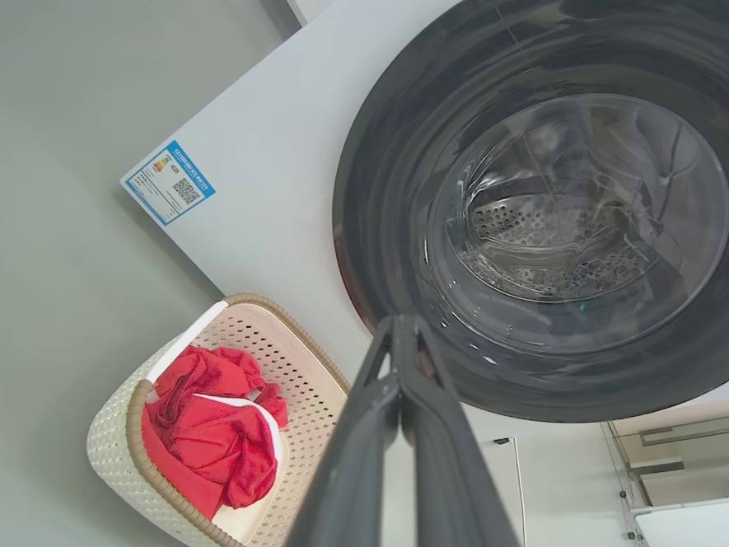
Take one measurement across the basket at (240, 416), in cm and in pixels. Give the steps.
True size ≈ 25.2 cm
Opposite edges: (158, 526), (304, 332)
Size in pixels = √((304 - 158)² + (526 - 332)²) = 243 px
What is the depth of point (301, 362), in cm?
53.3
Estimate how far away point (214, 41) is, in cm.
77.8
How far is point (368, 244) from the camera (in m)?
0.457
